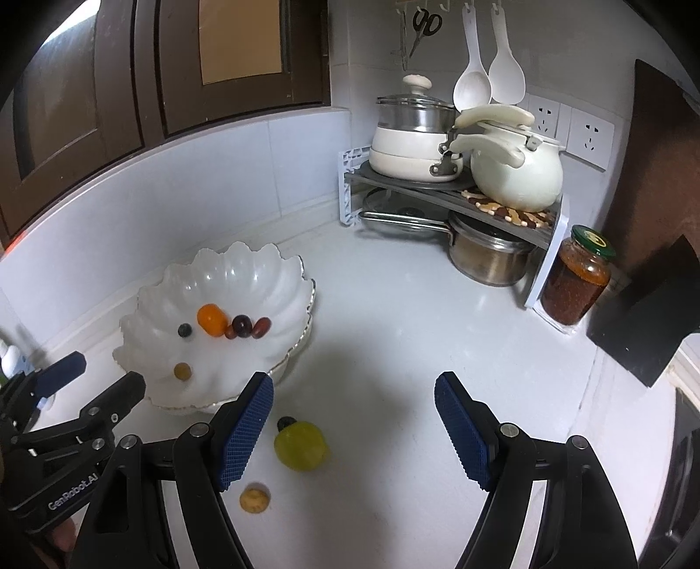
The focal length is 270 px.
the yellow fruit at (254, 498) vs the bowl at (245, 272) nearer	The yellow fruit
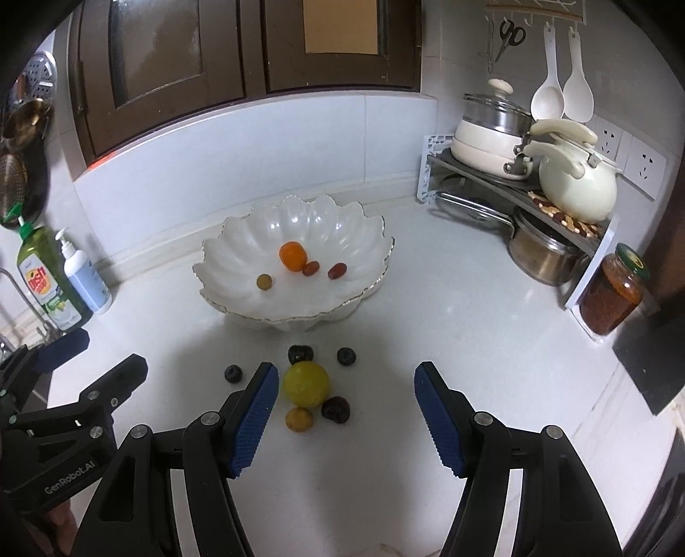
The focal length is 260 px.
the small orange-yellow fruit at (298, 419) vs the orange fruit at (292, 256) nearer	The small orange-yellow fruit
